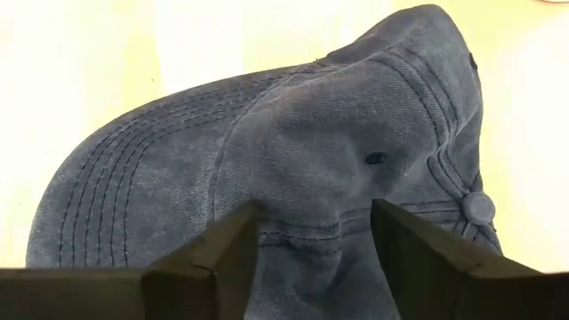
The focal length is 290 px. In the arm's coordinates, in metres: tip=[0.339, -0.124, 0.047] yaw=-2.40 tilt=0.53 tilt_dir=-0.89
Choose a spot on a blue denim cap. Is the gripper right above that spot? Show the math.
Blue denim cap: at (293, 178)
Going straight down, the gripper lands at: (312, 211)
Gap right in the image ≈ -0.008 m
Gap up in the image ≈ 0.012 m
Image right, in the arm's axes = (cos(yaw), sin(yaw)) = (cos(-2.40), sin(-2.40)) = (-0.737, -0.675)
Image up, in the arm's axes = (-sin(yaw), cos(yaw)) = (0.675, -0.737)
Move = gap right * image right + gap up * image up = -0.008 * (-0.737, -0.675) + 0.012 * (0.675, -0.737) = (0.014, -0.003) m
Goal = tip + move = (0.339, -0.124) + (0.014, -0.003) = (0.353, -0.127) m
Length of the move = sqrt(0.014^2 + (-0.003)^2) = 0.014 m
Lined up (within 0.02 m)? 0.014 < 0.02, so yes
